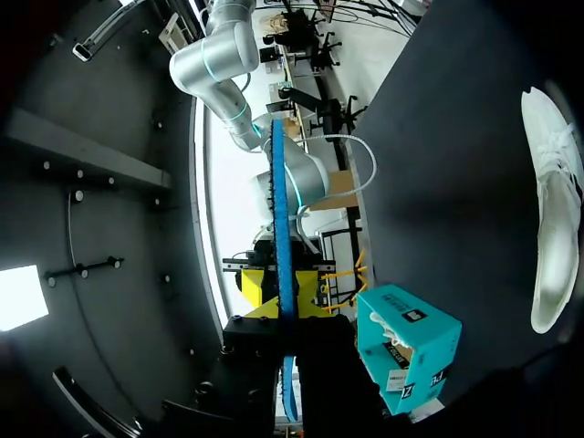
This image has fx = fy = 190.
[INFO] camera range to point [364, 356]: 23.5 in
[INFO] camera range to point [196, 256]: 113.1 in
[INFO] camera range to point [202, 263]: 111.9 in
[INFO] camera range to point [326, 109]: 78.4 in
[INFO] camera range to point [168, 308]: 97.6 in
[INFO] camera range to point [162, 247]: 107.8 in
